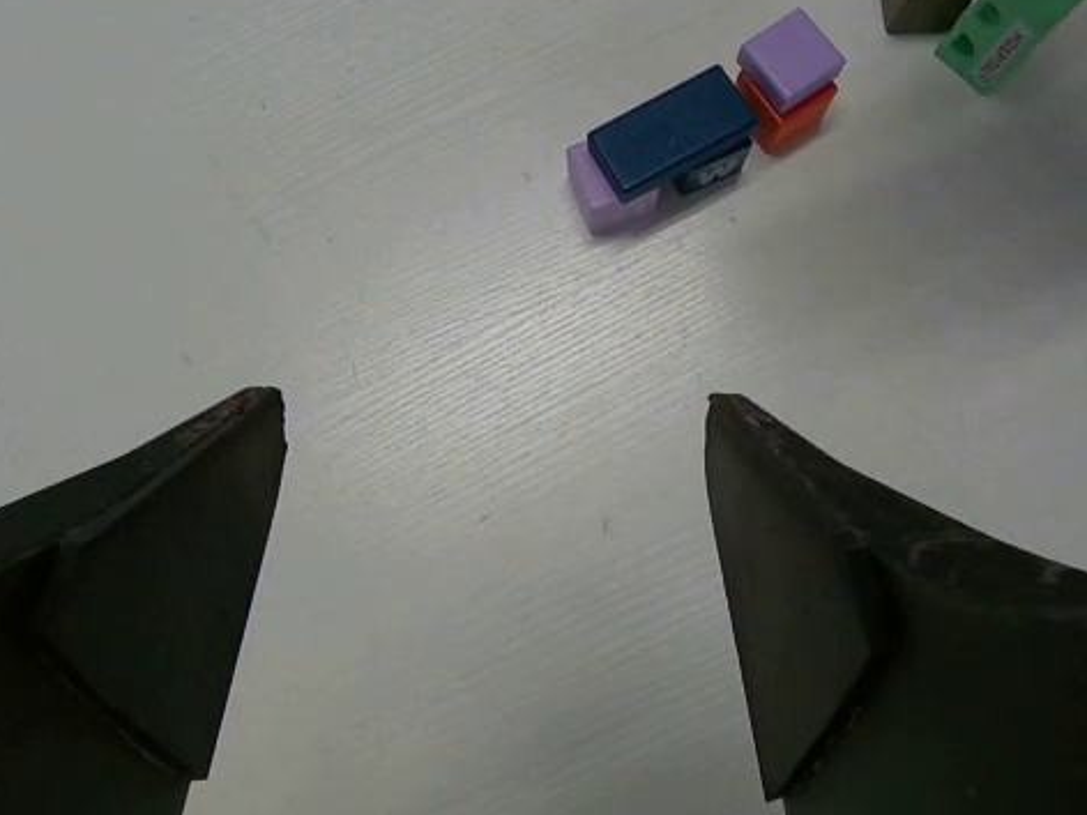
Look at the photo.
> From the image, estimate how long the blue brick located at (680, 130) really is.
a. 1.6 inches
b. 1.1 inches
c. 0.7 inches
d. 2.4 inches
d
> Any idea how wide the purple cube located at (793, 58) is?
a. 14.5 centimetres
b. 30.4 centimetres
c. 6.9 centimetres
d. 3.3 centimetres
d
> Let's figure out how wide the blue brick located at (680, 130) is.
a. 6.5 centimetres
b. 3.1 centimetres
b
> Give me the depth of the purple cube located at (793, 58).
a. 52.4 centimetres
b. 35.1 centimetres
b
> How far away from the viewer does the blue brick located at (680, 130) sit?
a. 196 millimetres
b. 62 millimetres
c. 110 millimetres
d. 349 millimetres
d
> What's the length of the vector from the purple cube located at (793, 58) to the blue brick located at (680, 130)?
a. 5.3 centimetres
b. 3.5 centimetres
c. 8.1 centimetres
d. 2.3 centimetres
a
